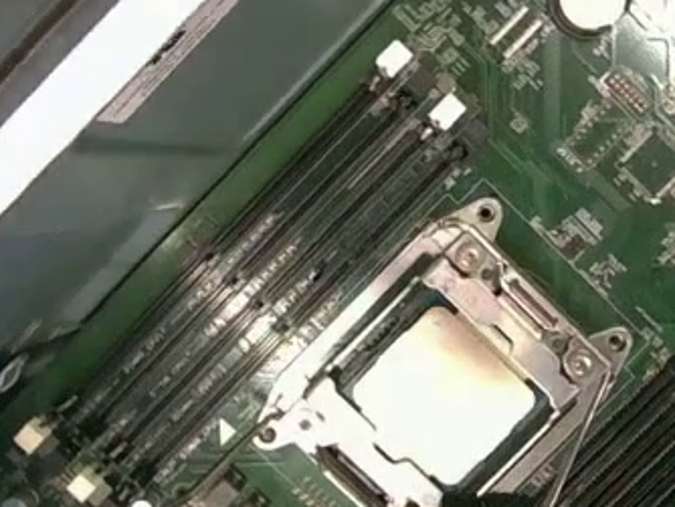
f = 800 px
Check whether the cpu measures more than 0.03 m from side to side.
yes
What depth does the camera see the cpu at in m? Reply in plain English.
Estimated at 0.24 m.
